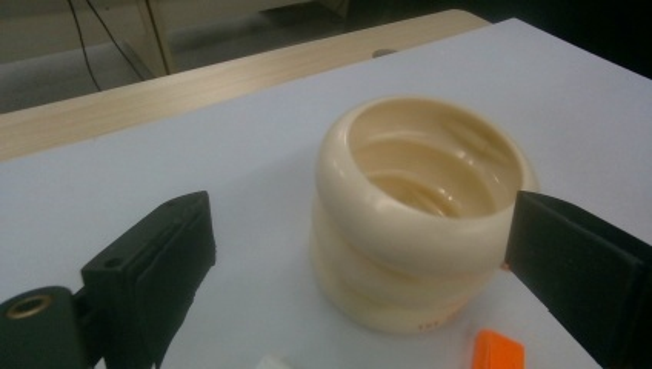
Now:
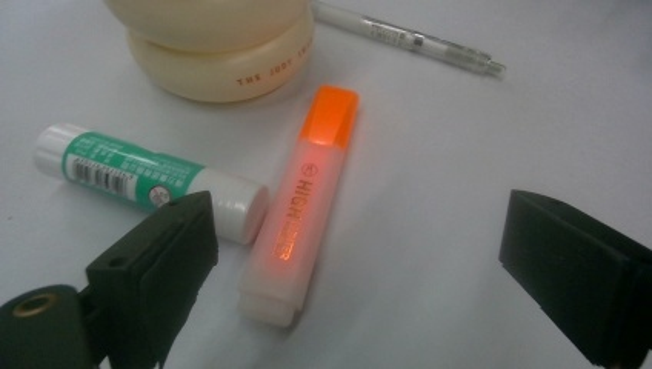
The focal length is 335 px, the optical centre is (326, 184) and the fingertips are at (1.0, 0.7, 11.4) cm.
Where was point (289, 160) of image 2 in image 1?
out of view
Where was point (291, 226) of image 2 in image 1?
out of view
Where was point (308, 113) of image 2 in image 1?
[473, 351]
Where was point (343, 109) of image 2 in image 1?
[516, 361]
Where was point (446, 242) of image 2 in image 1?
out of view
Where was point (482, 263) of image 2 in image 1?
out of view
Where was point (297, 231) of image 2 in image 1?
out of view
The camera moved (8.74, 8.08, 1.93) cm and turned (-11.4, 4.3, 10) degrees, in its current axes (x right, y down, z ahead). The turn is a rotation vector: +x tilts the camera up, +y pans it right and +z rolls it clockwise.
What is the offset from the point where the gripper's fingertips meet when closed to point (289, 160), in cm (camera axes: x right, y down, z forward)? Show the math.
Match in image 1: out of view, so can't triangulate
Depth by eye: about 15.8 cm
Right of the camera = (x - centre x) * depth / focal length = (289 - 326) * 15.8 / 335 = -1.7 cm
Down from the camera = (y - centre y) * depth / focal length = (160 - 184) * 15.8 / 335 = -1.1 cm
From the fingertips = (right, down, depth) - fingertips = (-1.7, -1.1, 15.8) - (1.0, 0.7, 11.4) = (-2.7, -1.8, 4.4) cm
Between the fingers? no
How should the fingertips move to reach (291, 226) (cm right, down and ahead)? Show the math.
Match in image 1: out of view, so can't triangulate
Depth by eye: about 13.7 cm
Right of the camera = (x - centre x) * depth / focal length = (291 - 326) * 13.7 / 335 = -1.4 cm
Down from the camera = (y - centre y) * depth / focal length = (226 - 184) * 13.7 / 335 = 1.7 cm
From the fingertips = (right, down, depth) - fingertips = (-1.4, 1.7, 13.7) - (1.0, 0.7, 11.4) = (-2.4, 1.0, 2.3) cm
Between the fingers? no
